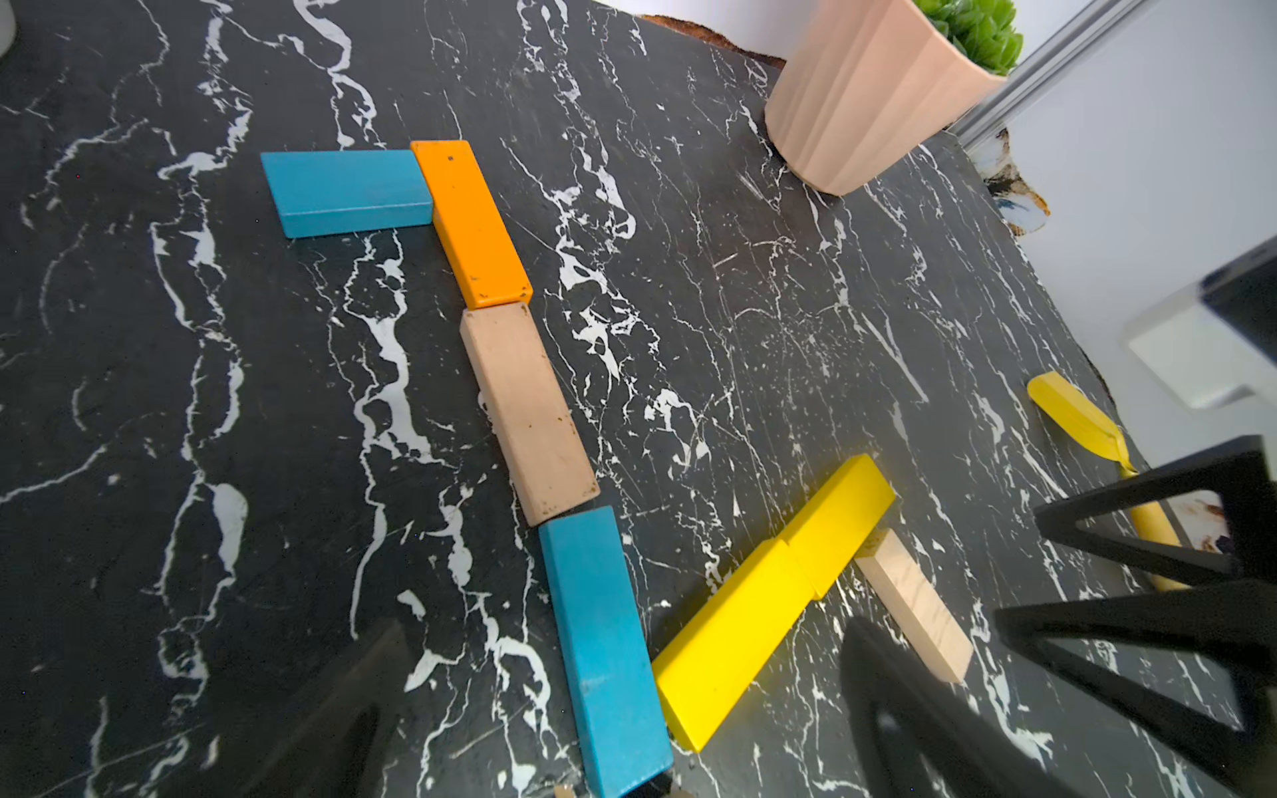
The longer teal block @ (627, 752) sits 6 inches from the camera.
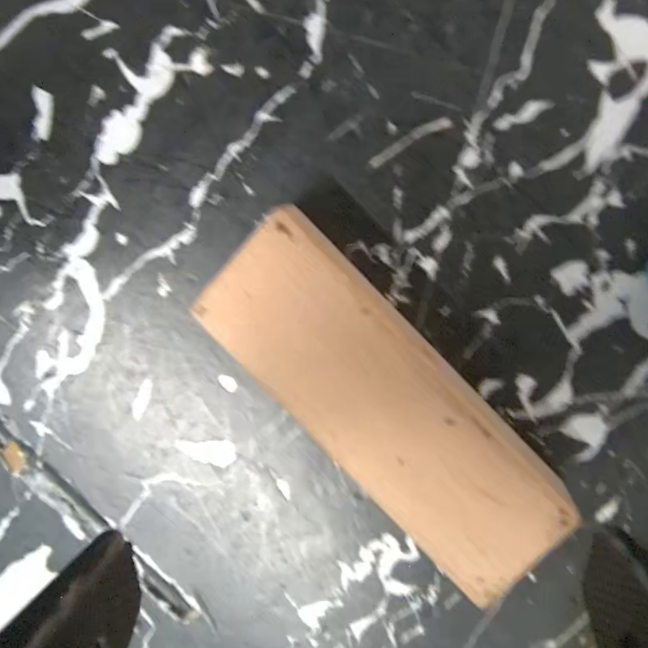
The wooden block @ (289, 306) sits 4 inches from the camera.
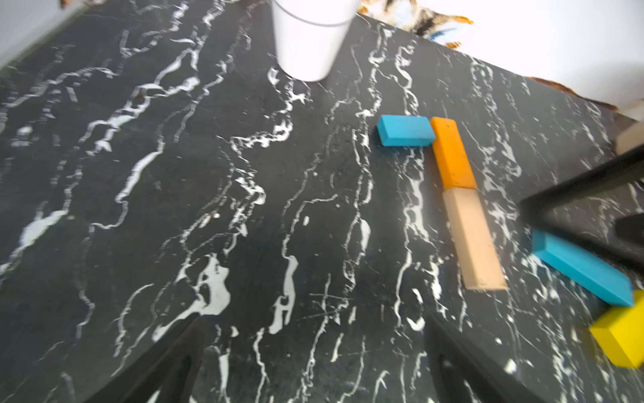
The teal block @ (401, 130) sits 10 inches from the camera.
